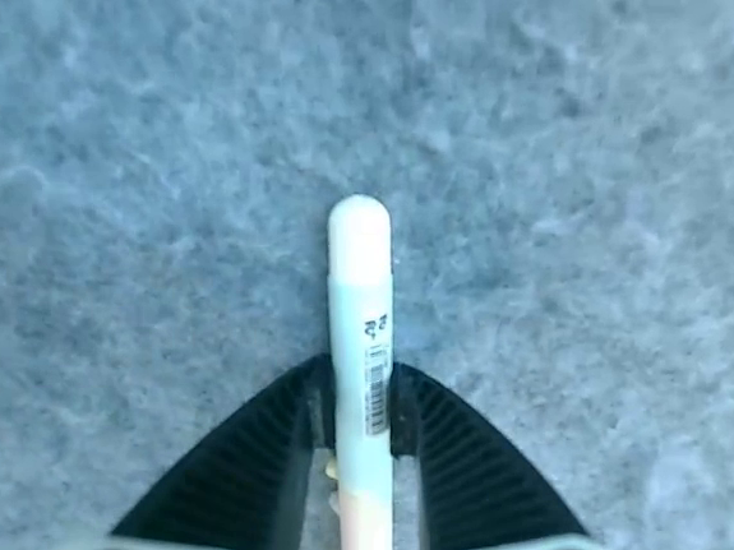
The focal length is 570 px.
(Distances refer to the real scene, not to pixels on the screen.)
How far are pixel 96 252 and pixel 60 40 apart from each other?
38 mm

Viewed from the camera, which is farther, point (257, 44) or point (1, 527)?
point (1, 527)

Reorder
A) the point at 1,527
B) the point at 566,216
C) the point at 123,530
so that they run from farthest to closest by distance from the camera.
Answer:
the point at 1,527 → the point at 566,216 → the point at 123,530

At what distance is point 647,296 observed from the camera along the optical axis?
4.22 inches

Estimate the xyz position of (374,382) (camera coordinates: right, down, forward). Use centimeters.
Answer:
(0.2, 2.1, 11.2)

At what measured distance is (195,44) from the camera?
9.4 centimetres

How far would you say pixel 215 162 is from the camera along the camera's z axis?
10.2cm

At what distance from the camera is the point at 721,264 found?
103 millimetres

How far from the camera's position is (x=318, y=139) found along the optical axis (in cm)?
9.9

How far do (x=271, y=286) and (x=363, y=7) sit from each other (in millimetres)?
53

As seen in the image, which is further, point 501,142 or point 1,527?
point 1,527

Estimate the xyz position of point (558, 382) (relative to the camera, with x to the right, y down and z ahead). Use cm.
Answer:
(4.0, 2.2, 11.8)

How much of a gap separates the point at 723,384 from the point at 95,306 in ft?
0.420

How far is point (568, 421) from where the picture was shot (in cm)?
12.2

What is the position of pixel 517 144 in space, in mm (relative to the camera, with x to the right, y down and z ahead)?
(26, -22, 96)

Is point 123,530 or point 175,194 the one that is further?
point 175,194

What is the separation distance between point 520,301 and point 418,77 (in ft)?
0.152

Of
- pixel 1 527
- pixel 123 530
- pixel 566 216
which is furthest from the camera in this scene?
pixel 1 527

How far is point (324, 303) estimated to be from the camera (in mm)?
114

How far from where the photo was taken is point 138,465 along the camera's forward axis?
5.42 inches

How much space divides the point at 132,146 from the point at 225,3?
1.17 inches

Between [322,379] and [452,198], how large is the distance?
0.137 feet

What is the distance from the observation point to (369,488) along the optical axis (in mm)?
122
